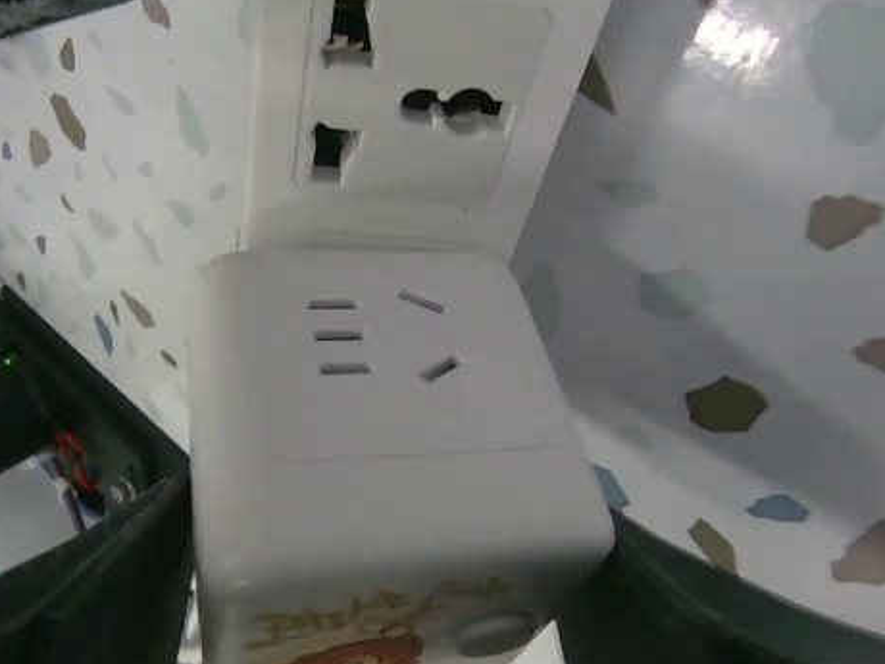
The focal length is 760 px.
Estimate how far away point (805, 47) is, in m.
0.110
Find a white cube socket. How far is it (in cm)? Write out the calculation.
Location: (399, 507)
Endpoints: (195, 479), (587, 461)
Size in the image = sqrt((587 - 195)**2 + (479 - 461)**2) = 392 px
Physical size ~ 5.6 cm
Distance from the camera = focal length * physical size / size in the image = 760 * 5.6 / 392 = 10.9 cm
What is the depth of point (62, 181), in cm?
29.1
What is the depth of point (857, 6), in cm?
10.4
